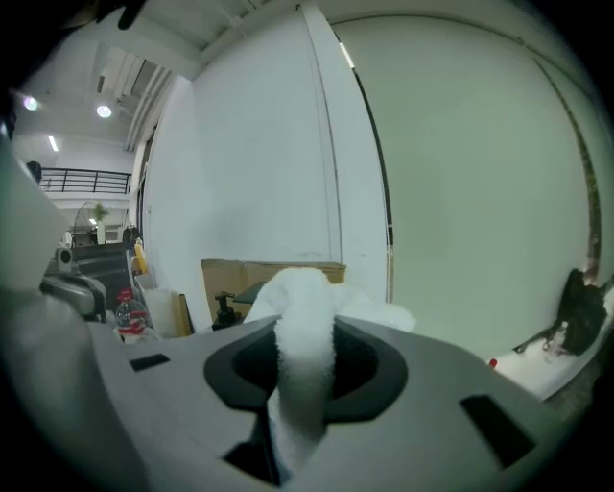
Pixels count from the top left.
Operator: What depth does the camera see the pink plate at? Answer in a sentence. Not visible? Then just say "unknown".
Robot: unknown
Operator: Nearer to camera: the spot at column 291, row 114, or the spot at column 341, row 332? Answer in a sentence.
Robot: Between the spot at column 291, row 114 and the spot at column 341, row 332, the one that comes first in depth is the spot at column 341, row 332.
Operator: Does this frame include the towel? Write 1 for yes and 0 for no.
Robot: 1
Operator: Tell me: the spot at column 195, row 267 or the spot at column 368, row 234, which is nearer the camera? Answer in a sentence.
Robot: Weighing the spot at column 195, row 267 against the spot at column 368, row 234 for camera distance, the nearer is the spot at column 368, row 234.
